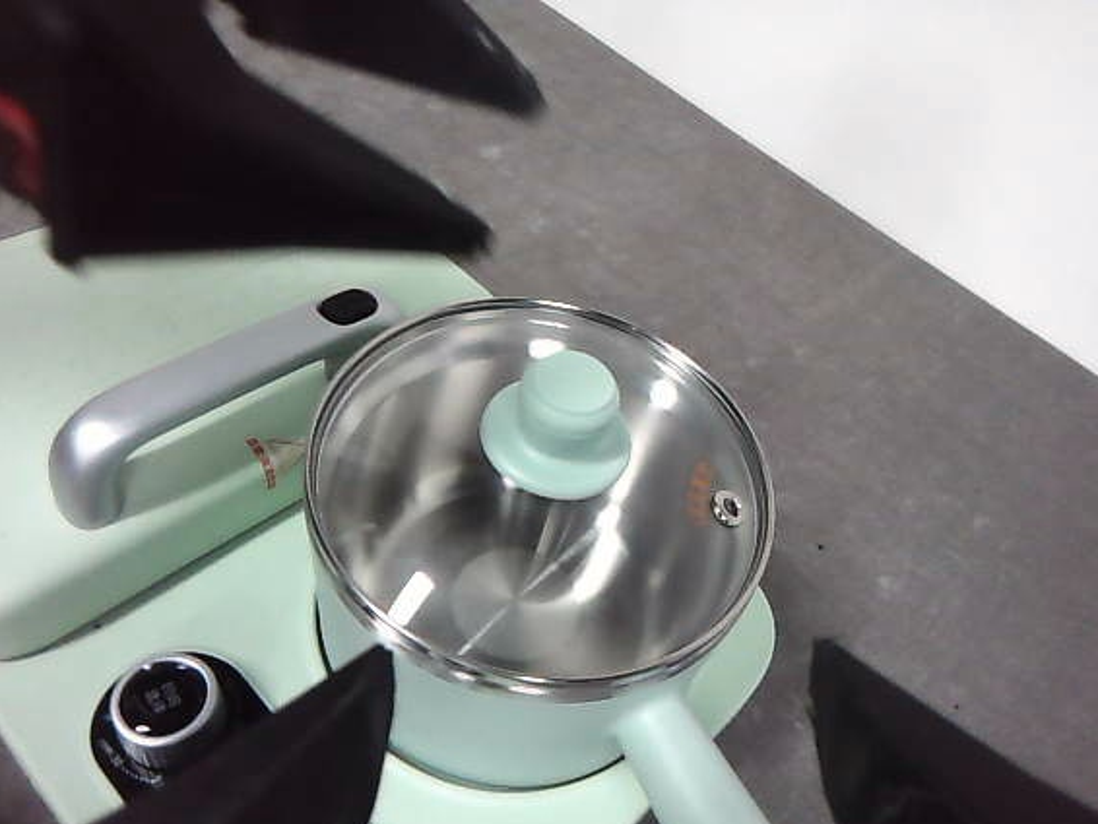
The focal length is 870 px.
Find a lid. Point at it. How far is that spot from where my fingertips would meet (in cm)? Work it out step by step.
Where the fingertips would meet: at (608, 672), depth: about 12.3 cm
Lid: at (540, 489), depth: about 26.9 cm
Ahead = object depth - fingertip depth = 26.9 - 12.3 = 14.6 cm
Right of the fingertips: about -2.0 cm
Down from the fingertips: about -2.1 cm
Distance = sqrt(ahead^2 + right^2 + down^2) = sqrt(14.6^2 + (-2.0)^2 + (-2.1)^2) = 14.9 cm
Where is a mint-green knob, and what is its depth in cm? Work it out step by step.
Position in the image: (553, 431)
Edges: (537, 361), (569, 499)
Size in the image = sqrt((569 - 537)^2 + (499 - 361)^2) = 142 px
Real size: about 4.3 cm
Depth = focal length * real size / size in the image = 870 * 4.3 / 142 = 26.3 cm
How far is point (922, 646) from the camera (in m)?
0.459
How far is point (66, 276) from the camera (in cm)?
37.6
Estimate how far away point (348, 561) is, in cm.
27.0
